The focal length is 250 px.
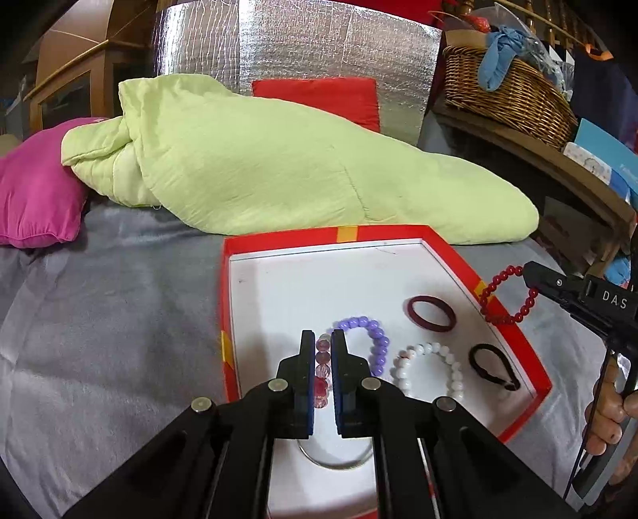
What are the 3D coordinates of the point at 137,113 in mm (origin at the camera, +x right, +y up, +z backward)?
(-236, 208, -199)

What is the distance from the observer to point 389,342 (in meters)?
0.193

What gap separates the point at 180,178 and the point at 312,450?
285 mm

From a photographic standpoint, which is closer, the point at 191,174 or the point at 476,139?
the point at 191,174

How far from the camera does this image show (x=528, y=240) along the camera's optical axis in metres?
0.412

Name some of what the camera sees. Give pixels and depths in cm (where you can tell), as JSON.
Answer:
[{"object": "white bead bracelet", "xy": [433, 361]}, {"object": "pink bead bracelet", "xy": [321, 371]}, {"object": "white floor", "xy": [295, 287], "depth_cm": 23.8}, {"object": "magenta pillow", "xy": [36, 191]}, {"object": "rolled light-green quilt", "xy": [299, 167], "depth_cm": 26.5}, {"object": "wicker basket", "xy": [507, 92]}]

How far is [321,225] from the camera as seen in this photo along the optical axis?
29.8 centimetres

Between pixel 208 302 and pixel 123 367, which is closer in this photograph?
pixel 123 367

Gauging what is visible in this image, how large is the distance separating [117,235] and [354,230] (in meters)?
0.356

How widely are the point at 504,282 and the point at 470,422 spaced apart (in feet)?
1.108

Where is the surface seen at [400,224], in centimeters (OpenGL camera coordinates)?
(10.5, 6.3, -29.8)

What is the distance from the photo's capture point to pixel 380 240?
302 millimetres

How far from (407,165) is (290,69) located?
0.630 meters

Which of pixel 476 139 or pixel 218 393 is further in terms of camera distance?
pixel 476 139

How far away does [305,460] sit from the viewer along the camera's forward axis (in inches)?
4.96

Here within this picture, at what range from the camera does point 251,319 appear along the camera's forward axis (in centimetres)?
20.6

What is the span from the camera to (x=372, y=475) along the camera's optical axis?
119 millimetres

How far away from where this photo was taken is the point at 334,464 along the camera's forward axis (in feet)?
0.408
